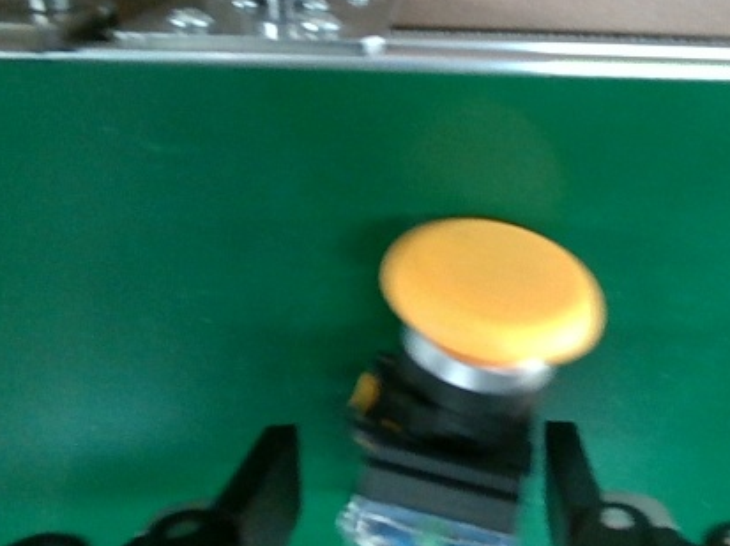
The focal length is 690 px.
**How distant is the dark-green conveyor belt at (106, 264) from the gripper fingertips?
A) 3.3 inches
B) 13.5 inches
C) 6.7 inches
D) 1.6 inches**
A)

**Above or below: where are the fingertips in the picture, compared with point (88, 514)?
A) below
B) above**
B)

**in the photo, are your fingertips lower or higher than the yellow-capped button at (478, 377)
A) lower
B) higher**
A)

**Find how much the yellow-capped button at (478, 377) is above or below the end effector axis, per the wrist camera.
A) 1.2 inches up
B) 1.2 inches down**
A)

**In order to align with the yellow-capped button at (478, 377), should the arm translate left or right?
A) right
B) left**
A)

